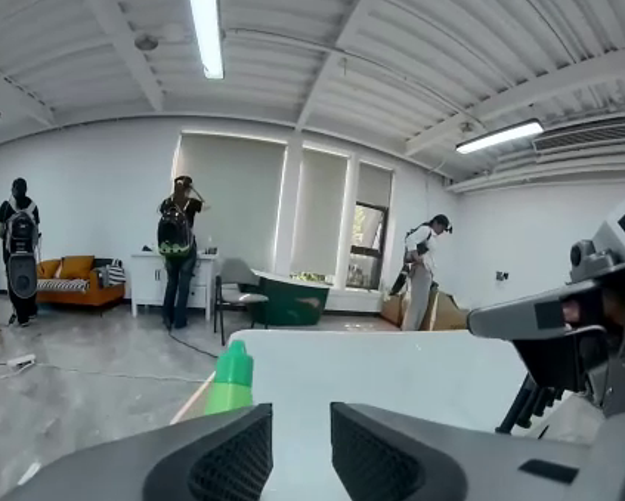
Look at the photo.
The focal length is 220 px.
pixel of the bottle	column 231, row 379
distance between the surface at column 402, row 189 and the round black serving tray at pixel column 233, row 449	Not visible
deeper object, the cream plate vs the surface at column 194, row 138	Not in the image
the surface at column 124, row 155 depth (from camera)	2.48 m
